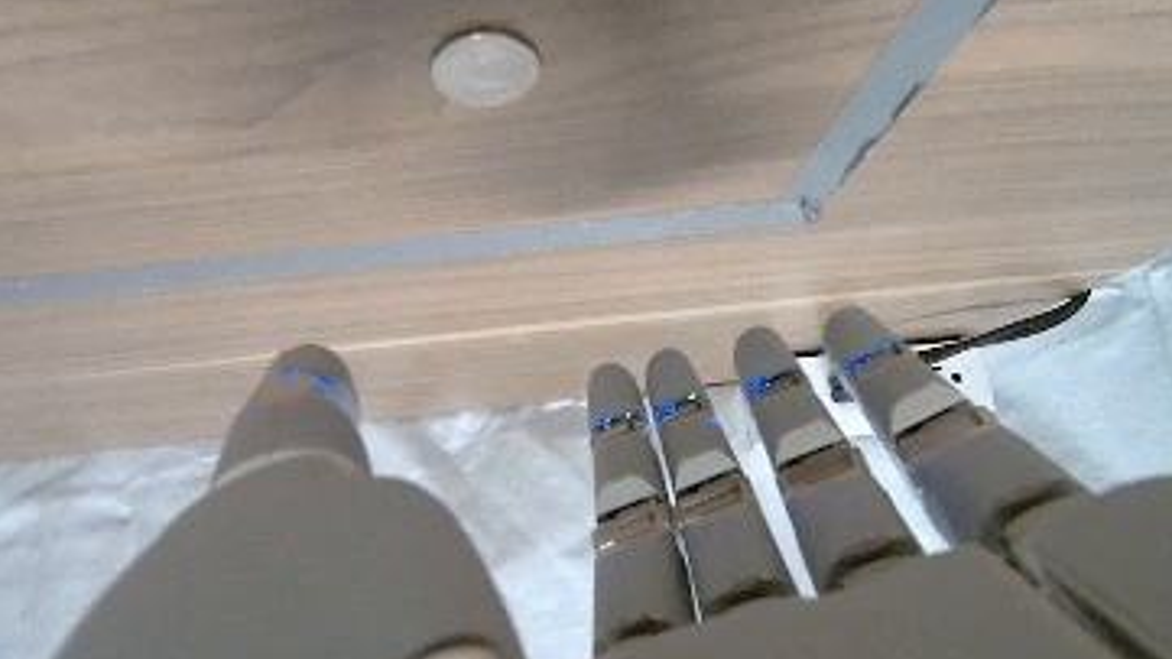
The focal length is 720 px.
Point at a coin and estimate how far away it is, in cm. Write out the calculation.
Pixel: (482, 69)
Edge pixels: (430, 69), (540, 69)
Apparent span = 540 - 430 = 110 px
True span: about 2.4 cm
Distance = focal length * true span / apparent span = 720 * 2.4 / 110 = 15.7 cm
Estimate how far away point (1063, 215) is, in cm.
28.4
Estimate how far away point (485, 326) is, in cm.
33.4
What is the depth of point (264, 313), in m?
0.286
